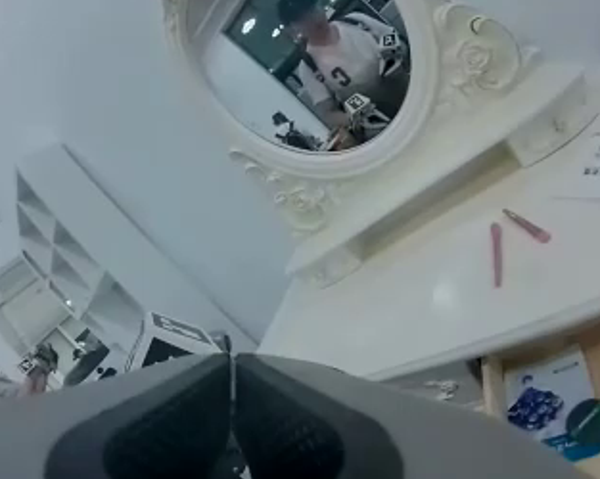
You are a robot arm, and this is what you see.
From the viewpoint of this photo, the point at (45, 301) is 2712 mm away.
As the crow flies, the point at (353, 119) to the point at (353, 121) is 5 mm.
Of the point at (468, 20) and the point at (353, 121), the one with the larger depth is the point at (353, 121).
Comparing how far the point at (69, 207) and the point at (353, 119) are from the camera, the farther is the point at (69, 207).
